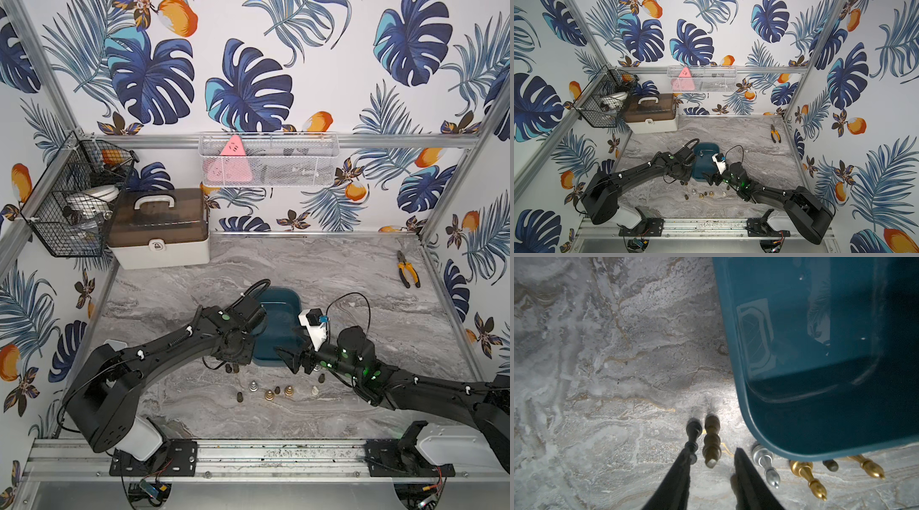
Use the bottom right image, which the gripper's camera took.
**Where does the storage box seen at <820, 423> sit laterally compared with the fingertips? A rough figure will do.**
right 9 cm

